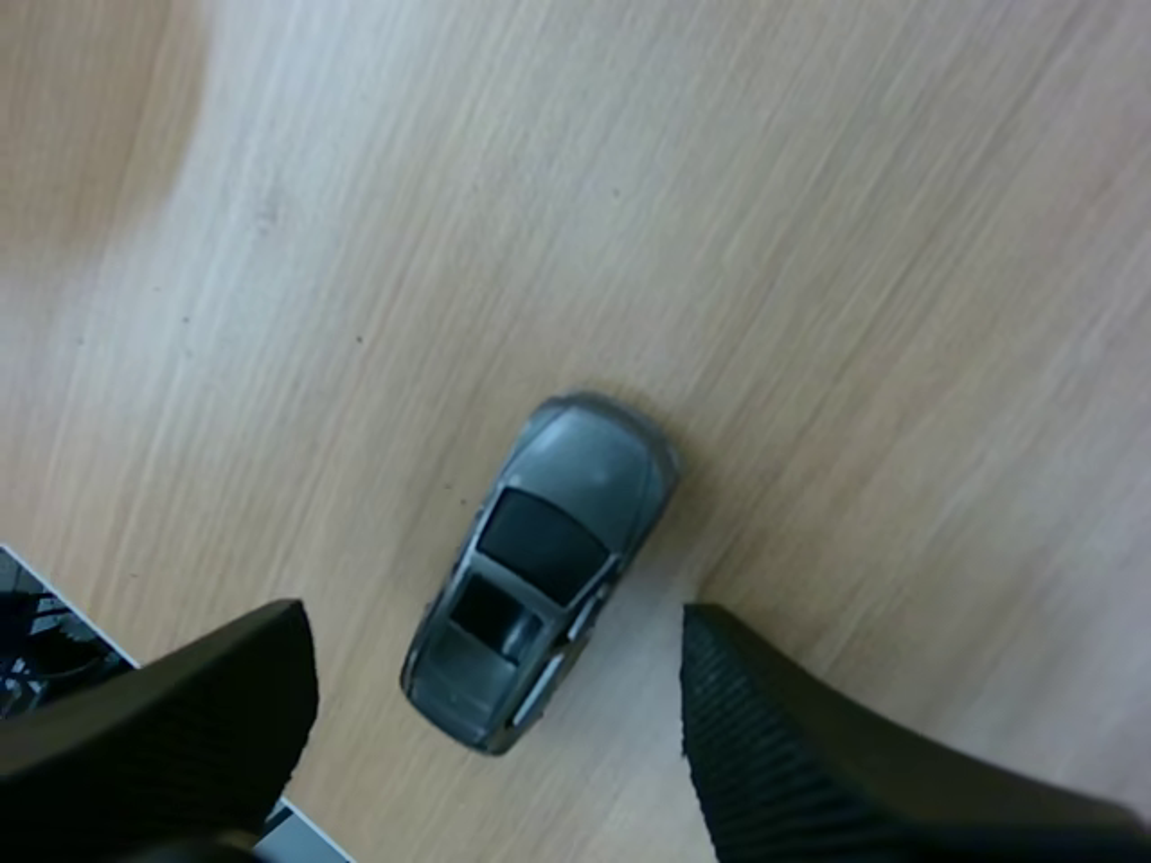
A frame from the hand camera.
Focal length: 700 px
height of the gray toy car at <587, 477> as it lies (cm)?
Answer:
It's 1.6 centimetres tall.
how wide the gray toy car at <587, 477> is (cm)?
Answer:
2.1 centimetres
